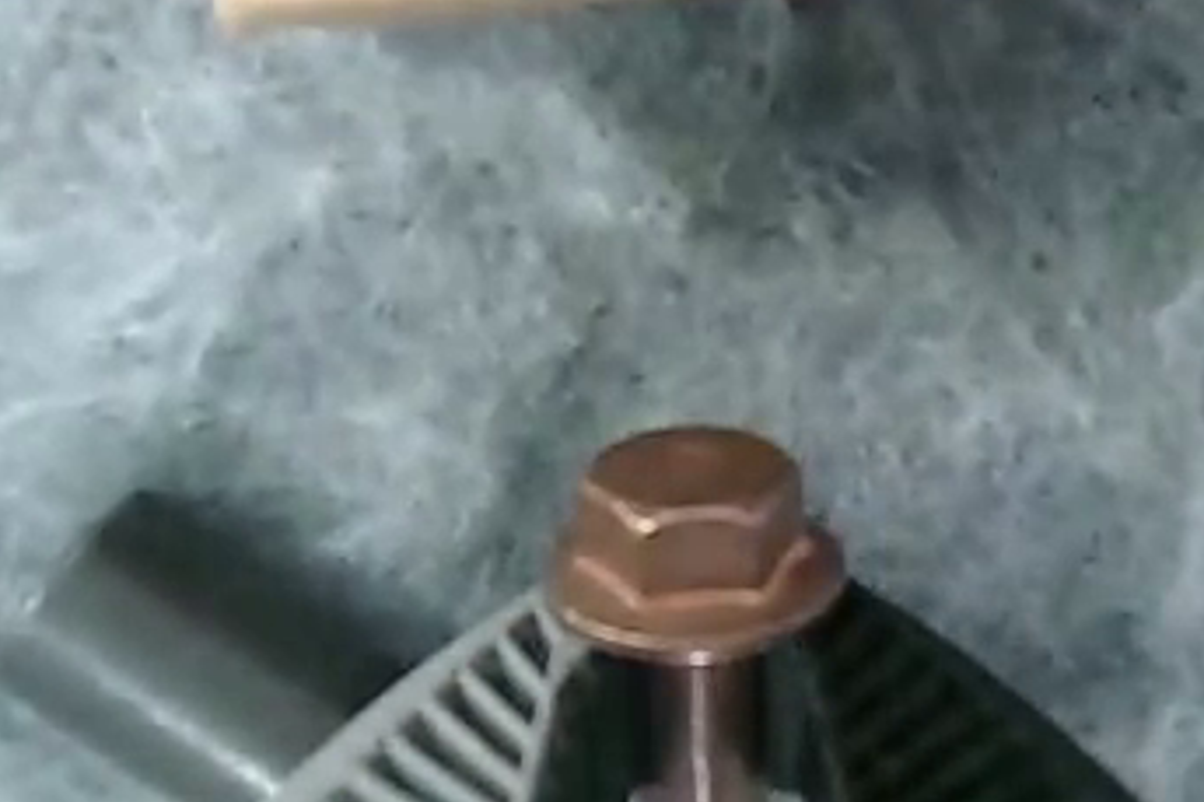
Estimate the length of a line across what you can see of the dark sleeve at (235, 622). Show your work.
Real size ≈ 2.1 cm
Edges: (121, 766), (298, 544)
Size in the image = √((298 - 121)² + (766 - 544)²) = 284 px
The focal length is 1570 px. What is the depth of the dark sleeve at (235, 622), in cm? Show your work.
Depth = focal length × real size / size in the image = 1570 × 2.1 / 284 = 11.6 cm
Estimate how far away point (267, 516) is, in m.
0.123
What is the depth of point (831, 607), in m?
0.116
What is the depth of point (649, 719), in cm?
11.2
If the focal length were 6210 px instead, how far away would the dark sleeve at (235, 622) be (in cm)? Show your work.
Depth = focal length × real size / size in the image = 6210 × 2.1 / 284 = 45.9 cm
